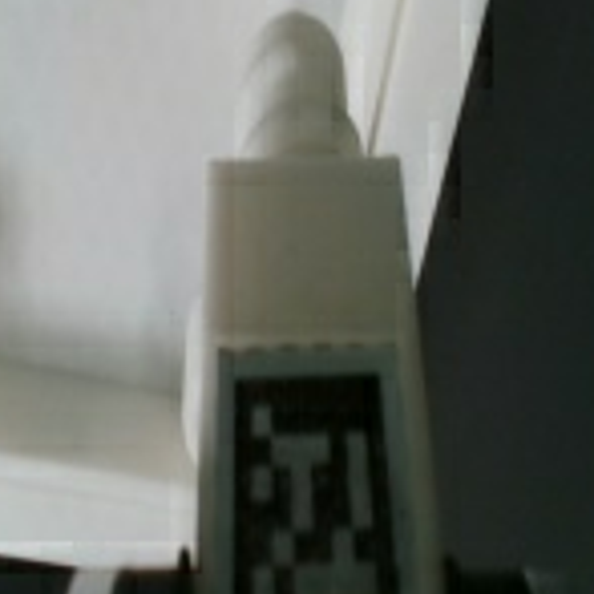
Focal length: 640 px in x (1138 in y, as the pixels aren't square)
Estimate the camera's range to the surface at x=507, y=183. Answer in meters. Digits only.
0.22
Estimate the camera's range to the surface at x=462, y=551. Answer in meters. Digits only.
0.28
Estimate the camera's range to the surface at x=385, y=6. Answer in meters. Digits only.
0.16
